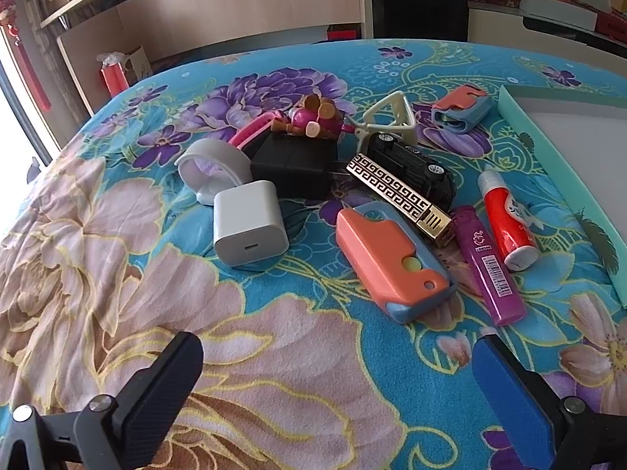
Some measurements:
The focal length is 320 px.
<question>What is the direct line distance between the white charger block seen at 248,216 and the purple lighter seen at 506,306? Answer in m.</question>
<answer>roughly 0.148m</answer>
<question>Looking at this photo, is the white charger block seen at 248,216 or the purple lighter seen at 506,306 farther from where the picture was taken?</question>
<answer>the white charger block</answer>
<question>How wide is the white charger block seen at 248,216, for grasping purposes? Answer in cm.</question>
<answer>roughly 4.0cm</answer>
